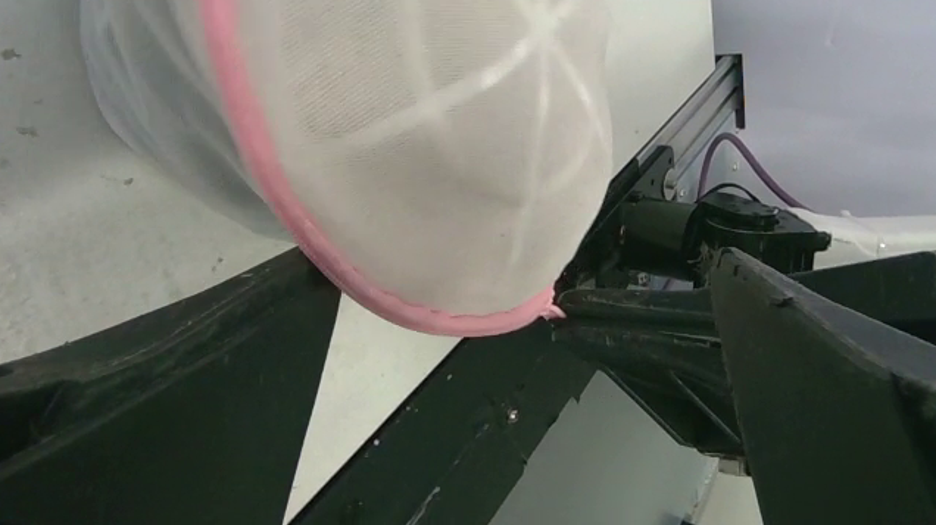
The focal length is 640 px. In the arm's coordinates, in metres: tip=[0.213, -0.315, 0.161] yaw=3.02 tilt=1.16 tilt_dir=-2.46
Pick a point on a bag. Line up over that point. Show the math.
Bag: at (345, 16)
Going straight down, the gripper lands at: (183, 195)
Gap right in the image: about -0.042 m, after correcting for the viewing angle (in raw pixels, the point is right of the landing spot)
Gap up in the image: about 0.051 m
Image right, in the arm's axes = (cos(yaw), sin(yaw)) = (cos(3.02), sin(3.02)) = (-0.993, 0.121)
Image up, in the arm's axes = (-sin(yaw), cos(yaw)) = (-0.121, -0.993)
Move = gap right * image right + gap up * image up = -0.042 * (-0.993, 0.121) + 0.051 * (-0.121, -0.993) = (0.036, -0.056) m
New position = tip + move = (0.213, -0.315) + (0.036, -0.056) = (0.249, -0.371) m
Length of the move = sqrt(0.036^2 + (-0.056)^2) = 0.067 m
Lined up before moving (within 0.02 m)? 0.067 >= 0.02, so no
